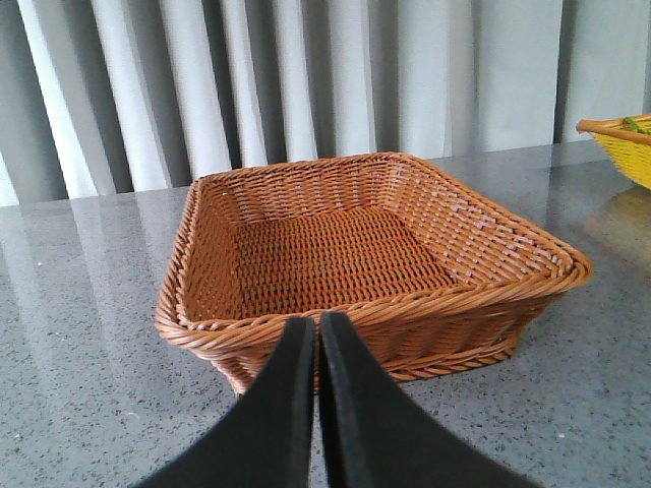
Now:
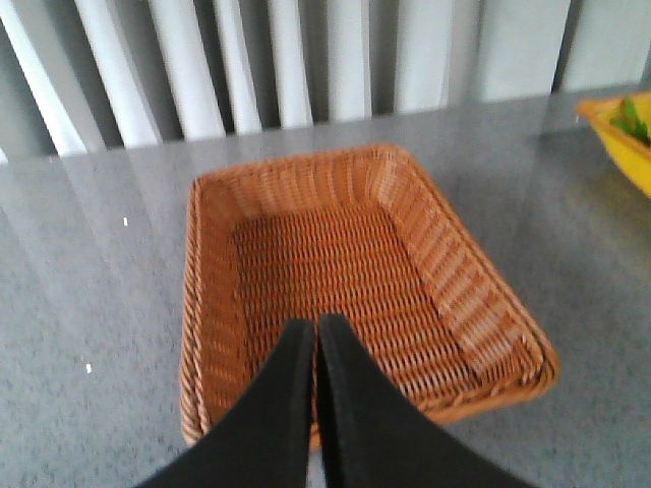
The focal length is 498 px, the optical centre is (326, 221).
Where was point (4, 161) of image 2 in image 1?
[15, 203]
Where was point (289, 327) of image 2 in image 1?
on the gripper
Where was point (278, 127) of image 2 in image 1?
hidden
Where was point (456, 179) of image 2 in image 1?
hidden
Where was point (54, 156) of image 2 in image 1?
[65, 199]
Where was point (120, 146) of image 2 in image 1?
[130, 191]
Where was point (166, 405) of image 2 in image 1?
[143, 363]
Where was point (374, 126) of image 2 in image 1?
hidden
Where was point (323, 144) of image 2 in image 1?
hidden
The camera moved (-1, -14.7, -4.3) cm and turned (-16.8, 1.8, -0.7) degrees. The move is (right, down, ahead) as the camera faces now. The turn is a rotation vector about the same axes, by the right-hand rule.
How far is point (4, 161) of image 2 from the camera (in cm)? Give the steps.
Match in image 1: (15, 203)
Lens distortion: small
Without the rotation = (15, 203) rotated by (16.8, -1.8, 0.7) degrees = (-25, 44)
Shift in y = 44 - 161 = -117 px
Pixels from centre = 44 - 221 = -177 px
Depth = (focal length * move down - pixels from centre * move ahead) / shift = (498 * (-14.7) - (-177) * (-4.3)) / (-117) = (-7320.6 - 761.1) / (-117) = -8081.7 / (-117) = 69.1 cm
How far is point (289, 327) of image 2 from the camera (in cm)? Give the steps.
Match in image 1: it moves with the camera, so can't triangulate
Estimated depth: about 10.5 cm
